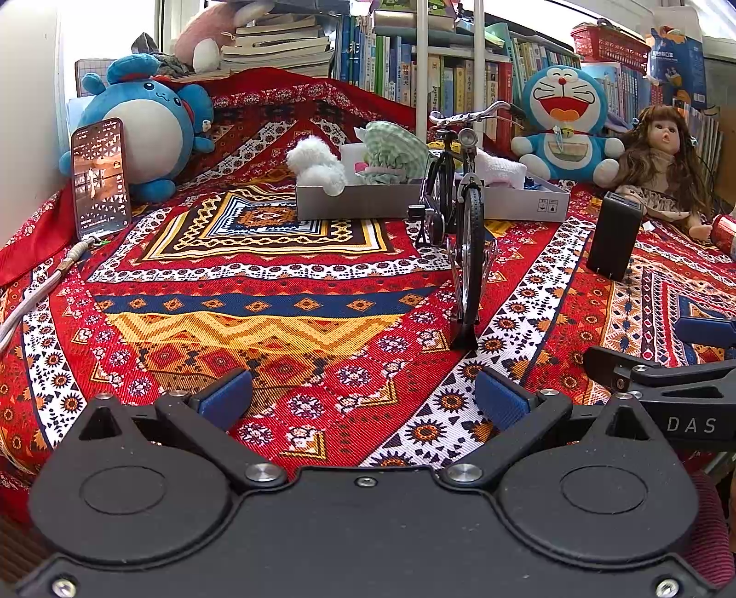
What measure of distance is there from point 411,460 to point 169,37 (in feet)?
3.103

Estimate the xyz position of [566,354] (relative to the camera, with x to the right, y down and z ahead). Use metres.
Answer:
(0.115, 0.036, 0.170)

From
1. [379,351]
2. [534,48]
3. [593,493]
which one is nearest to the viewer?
[593,493]

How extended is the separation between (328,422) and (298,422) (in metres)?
0.013

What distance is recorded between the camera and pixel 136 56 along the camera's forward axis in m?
0.331

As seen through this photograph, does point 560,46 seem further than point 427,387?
Yes

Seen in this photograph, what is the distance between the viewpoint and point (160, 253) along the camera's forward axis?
287 mm

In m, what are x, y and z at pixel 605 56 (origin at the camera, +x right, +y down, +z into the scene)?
(0.594, -0.579, 0.539)

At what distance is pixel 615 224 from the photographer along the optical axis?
0.227 m

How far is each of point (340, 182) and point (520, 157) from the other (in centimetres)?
43.6

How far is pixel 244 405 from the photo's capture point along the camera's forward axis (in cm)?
13.5

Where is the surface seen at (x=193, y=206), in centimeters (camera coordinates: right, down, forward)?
(-20.7, -10.1, 36.8)

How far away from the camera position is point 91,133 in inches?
12.36

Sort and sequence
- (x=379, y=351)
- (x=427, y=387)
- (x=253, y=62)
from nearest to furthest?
1. (x=427, y=387)
2. (x=379, y=351)
3. (x=253, y=62)

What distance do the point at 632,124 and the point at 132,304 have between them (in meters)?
0.776

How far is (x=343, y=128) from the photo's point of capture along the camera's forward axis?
0.556 meters

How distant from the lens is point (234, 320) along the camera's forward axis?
0.642ft

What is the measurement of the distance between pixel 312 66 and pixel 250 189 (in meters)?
0.258

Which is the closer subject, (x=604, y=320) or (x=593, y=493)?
(x=593, y=493)

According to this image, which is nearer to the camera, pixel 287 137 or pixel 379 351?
pixel 379 351

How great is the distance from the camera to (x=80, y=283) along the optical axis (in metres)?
0.232

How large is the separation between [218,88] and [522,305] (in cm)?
55.8

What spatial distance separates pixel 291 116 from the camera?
1.728ft
